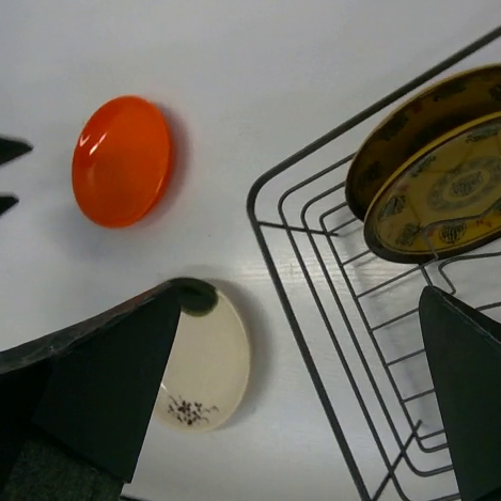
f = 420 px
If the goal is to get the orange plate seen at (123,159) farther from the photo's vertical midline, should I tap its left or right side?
right

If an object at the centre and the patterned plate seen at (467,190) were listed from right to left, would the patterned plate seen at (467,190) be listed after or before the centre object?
before

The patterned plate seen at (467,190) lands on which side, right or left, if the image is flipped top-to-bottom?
right

